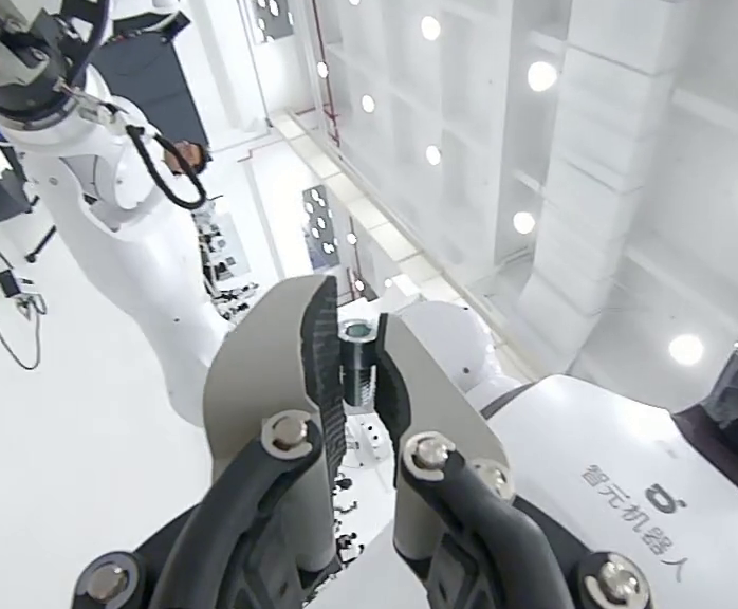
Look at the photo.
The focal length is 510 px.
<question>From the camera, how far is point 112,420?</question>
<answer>The distance from the camera to point 112,420 is 299.4cm.</answer>
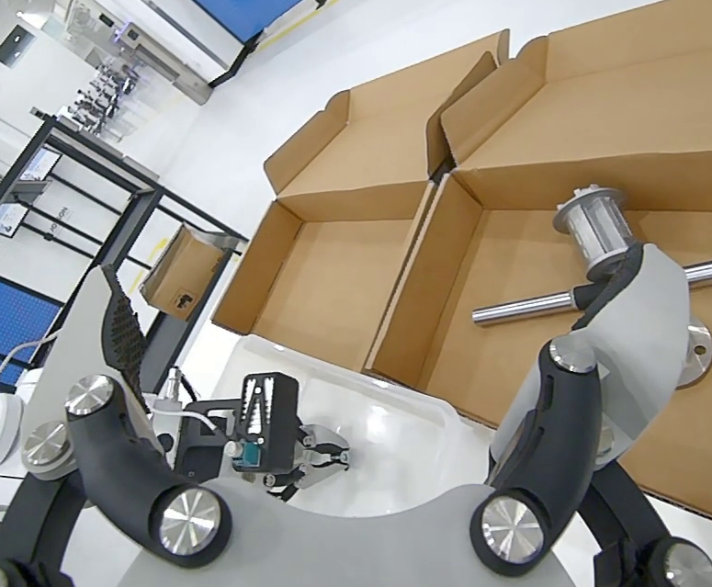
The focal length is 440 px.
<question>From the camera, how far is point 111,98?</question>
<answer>The distance from the camera to point 111,98 is 416.3cm.</answer>
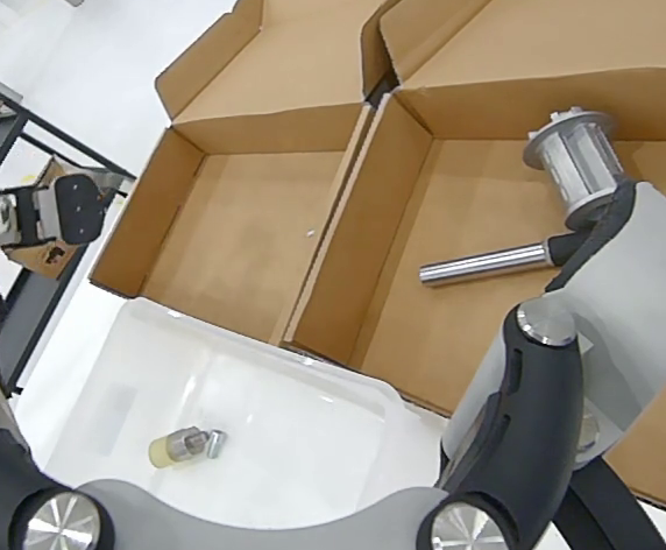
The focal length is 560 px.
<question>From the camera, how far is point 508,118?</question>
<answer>The distance from the camera to point 508,118 is 40.4cm.</answer>
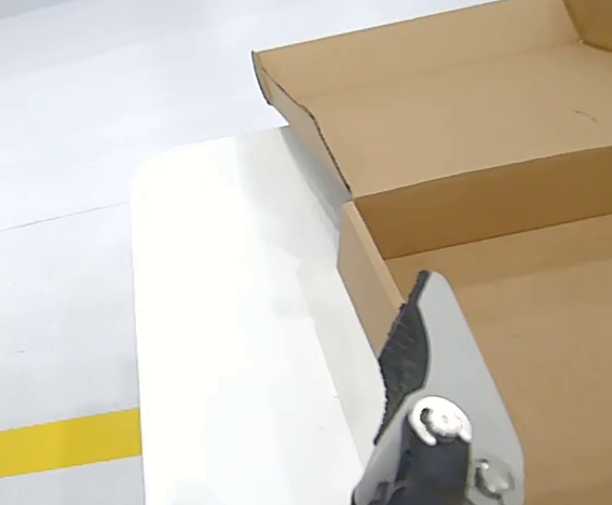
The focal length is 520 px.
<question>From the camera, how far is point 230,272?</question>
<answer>The distance from the camera to point 230,272 is 39.4cm.</answer>
